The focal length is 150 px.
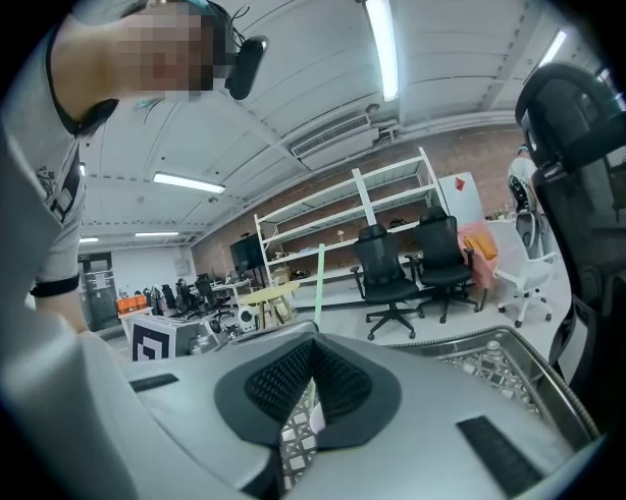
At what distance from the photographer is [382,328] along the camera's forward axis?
4.201 feet

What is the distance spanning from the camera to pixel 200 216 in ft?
11.242

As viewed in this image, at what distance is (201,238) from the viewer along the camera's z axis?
13.666 feet

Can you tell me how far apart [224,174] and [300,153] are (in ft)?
4.459

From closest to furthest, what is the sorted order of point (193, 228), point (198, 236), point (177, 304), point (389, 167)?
point (389, 167)
point (177, 304)
point (193, 228)
point (198, 236)

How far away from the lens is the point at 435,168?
1821mm

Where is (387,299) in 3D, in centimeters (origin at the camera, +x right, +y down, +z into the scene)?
(59.6, 39.7, 111.4)

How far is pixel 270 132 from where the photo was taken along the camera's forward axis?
1.692m

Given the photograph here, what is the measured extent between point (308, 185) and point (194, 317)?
4123mm

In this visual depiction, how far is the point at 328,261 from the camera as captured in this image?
100.64 inches

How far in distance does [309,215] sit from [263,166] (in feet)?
3.914

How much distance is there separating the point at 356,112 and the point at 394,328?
8.790ft

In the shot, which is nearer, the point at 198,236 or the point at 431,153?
the point at 431,153

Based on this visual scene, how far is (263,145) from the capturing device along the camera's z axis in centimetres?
195.6

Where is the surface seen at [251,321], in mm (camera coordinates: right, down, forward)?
(-881, 1012, 1984)

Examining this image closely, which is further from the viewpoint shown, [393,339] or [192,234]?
[192,234]

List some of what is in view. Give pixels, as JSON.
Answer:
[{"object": "straw", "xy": [318, 285]}]

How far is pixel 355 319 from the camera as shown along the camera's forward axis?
1606 mm
